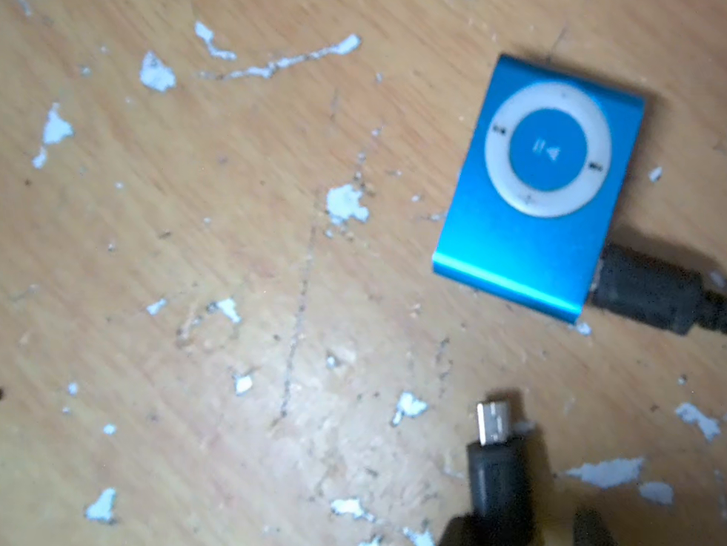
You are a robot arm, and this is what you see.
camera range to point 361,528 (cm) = 10.7
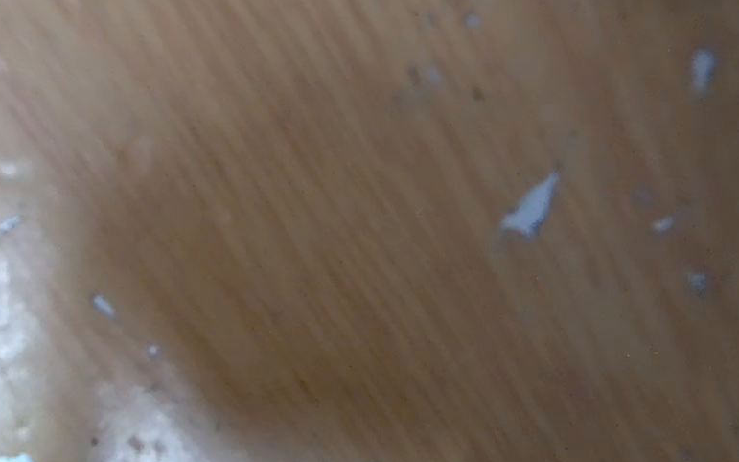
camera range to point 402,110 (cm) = 7.1
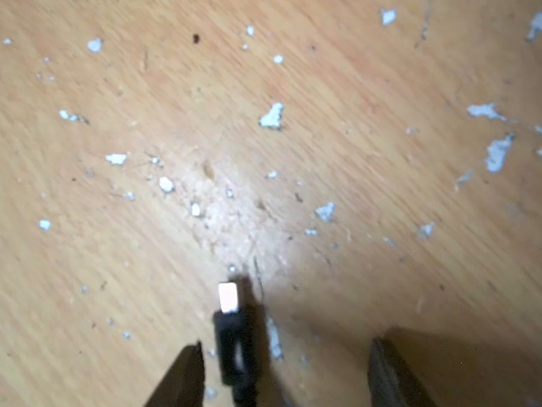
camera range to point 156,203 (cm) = 11.8
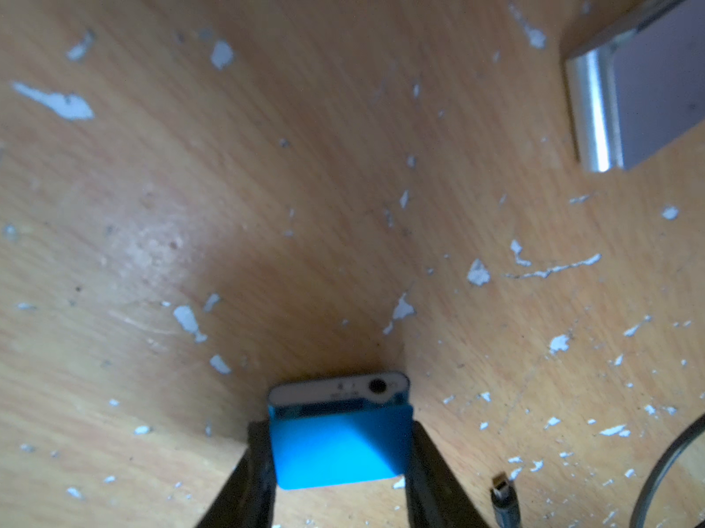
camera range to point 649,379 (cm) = 13.8
